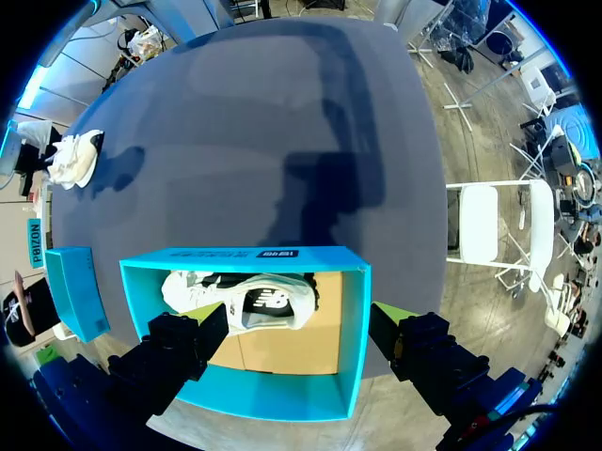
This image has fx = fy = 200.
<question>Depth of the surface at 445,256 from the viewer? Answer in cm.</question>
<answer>Approx. 34.4 cm.</answer>
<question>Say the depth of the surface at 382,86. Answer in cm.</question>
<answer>Approx. 32.5 cm.</answer>
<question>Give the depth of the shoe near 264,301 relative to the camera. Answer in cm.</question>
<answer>Approx. 31.0 cm.</answer>
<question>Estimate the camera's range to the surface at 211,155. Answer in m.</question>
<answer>Approx. 0.347 m.</answer>
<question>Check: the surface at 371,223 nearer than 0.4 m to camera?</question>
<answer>Yes.</answer>
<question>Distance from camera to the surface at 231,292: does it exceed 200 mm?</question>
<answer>Yes.</answer>
